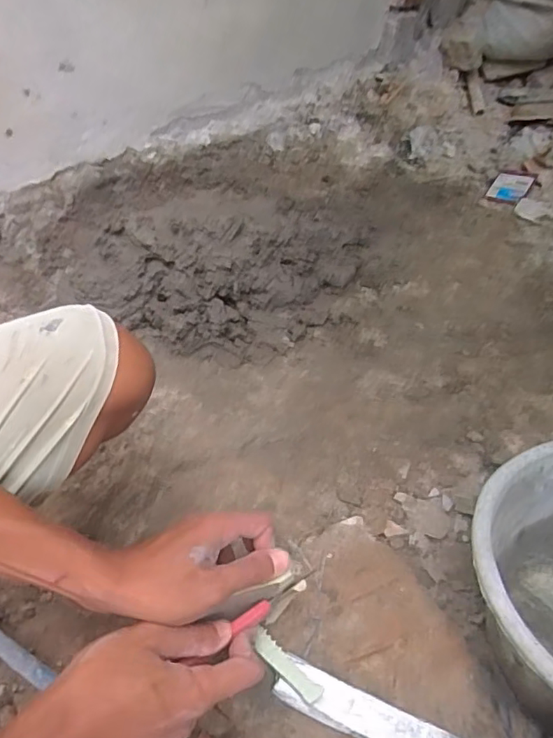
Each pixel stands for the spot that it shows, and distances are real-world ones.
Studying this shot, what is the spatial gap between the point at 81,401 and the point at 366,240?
0.764 meters

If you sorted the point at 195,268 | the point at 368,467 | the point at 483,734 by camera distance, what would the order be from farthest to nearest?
the point at 195,268 → the point at 368,467 → the point at 483,734

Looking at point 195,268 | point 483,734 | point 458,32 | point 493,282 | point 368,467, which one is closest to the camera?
point 483,734

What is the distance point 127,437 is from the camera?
70.4 centimetres

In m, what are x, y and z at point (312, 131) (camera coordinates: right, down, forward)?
(0.087, -0.567, 1.347)

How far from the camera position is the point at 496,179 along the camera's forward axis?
4.102 ft

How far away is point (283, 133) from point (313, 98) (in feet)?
0.475

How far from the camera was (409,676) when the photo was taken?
0.459 m

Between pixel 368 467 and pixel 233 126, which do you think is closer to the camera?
pixel 368 467

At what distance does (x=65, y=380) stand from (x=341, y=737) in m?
0.348

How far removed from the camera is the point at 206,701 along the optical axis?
1.161ft

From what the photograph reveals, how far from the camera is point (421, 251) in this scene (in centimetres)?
106.9

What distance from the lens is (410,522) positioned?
612 millimetres

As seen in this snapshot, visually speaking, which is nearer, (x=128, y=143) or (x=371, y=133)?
(x=128, y=143)

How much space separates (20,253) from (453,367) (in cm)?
74.2

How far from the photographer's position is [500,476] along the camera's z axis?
0.467 meters

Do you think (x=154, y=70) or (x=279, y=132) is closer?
(x=154, y=70)

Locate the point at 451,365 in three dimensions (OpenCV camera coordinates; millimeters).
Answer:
(266, -5, 840)

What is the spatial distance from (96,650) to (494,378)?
2.135ft

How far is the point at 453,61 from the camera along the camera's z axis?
1485mm

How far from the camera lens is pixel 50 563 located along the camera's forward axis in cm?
35.2

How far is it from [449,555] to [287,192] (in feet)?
2.831

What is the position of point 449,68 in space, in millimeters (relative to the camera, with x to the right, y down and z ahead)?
(459, -793, 1490)
